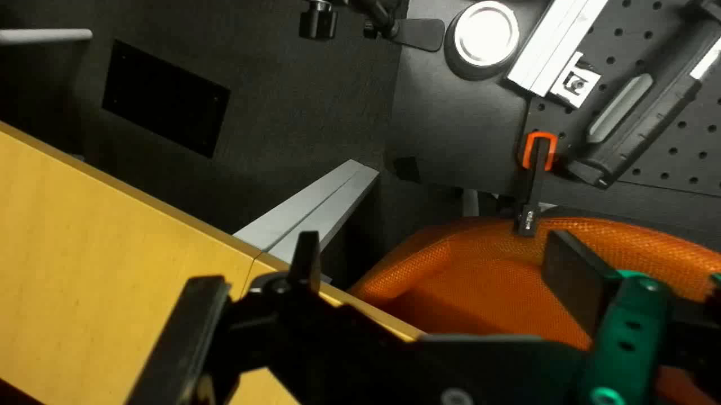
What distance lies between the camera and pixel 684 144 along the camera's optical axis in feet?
1.42

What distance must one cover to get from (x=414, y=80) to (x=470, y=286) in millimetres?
503

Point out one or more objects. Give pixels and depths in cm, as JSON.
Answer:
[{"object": "yellow table", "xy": [113, 248], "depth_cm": 63.0}, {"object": "orange chair", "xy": [479, 281], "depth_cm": 83.0}]

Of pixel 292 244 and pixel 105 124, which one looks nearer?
pixel 292 244

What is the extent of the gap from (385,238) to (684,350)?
1.31 meters

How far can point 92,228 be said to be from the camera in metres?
0.63

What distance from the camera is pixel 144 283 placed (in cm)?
63.3

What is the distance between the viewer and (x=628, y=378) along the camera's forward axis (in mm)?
75

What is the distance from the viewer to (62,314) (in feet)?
2.27

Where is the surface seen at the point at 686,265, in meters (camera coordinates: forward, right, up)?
(0.440, 0.348, -0.067)

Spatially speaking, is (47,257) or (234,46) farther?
(234,46)

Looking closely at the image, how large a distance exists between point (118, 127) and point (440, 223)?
1.22m

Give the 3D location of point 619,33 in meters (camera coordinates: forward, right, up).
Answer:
(0.418, 0.263, 0.172)

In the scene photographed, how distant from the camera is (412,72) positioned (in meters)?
0.47

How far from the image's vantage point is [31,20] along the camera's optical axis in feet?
4.98

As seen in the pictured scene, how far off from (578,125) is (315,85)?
3.296 feet

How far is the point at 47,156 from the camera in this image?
0.61 meters

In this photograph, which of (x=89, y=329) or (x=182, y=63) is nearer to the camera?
(x=89, y=329)
